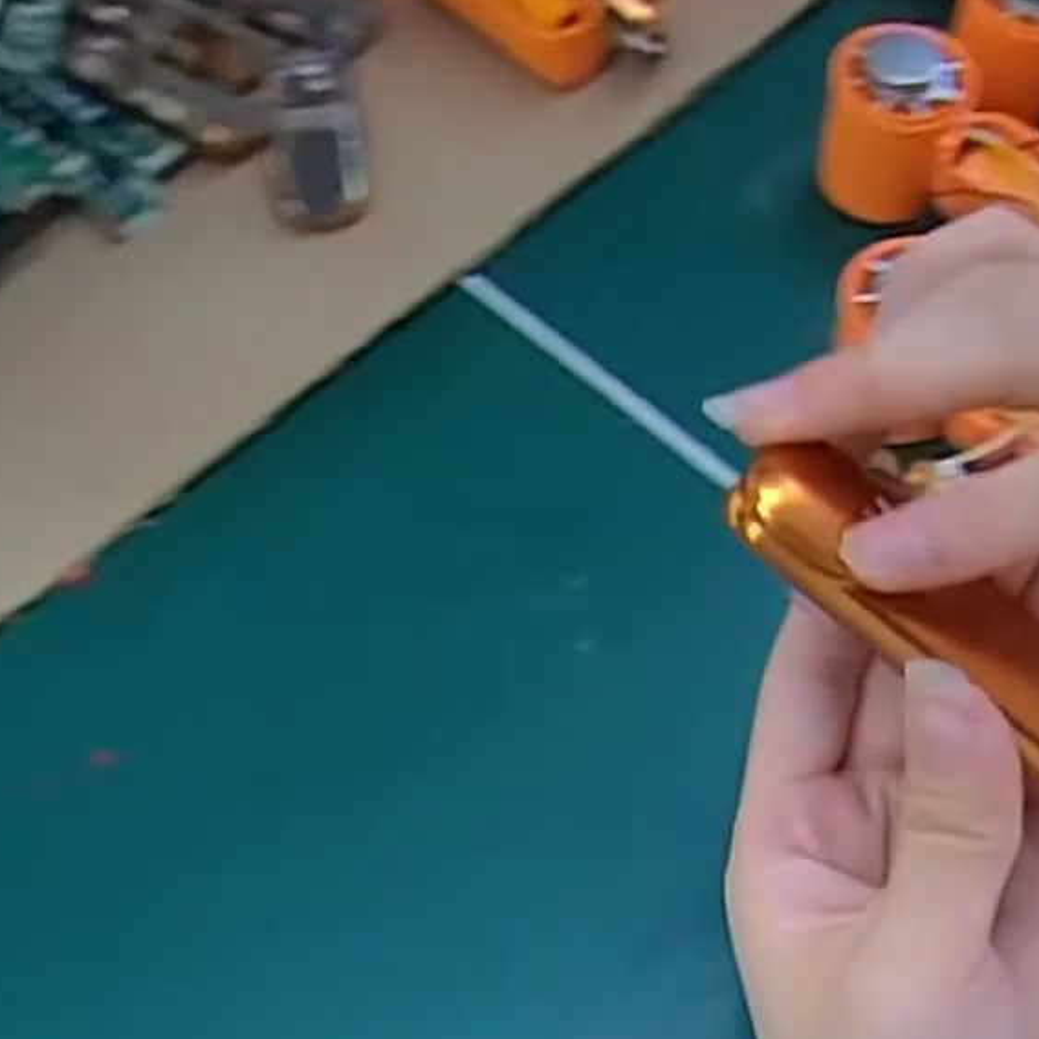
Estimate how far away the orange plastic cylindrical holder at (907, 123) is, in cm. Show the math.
Endpoints: (892, 21), (892, 227)
True size ~ 6.8 cm
Apparent size = 227 - 21 = 206 px
Focal length ~ 1320 px
Distance from the camera = focal length * true size / apparent size = 1320 * 6.8 / 206 = 43.6 cm
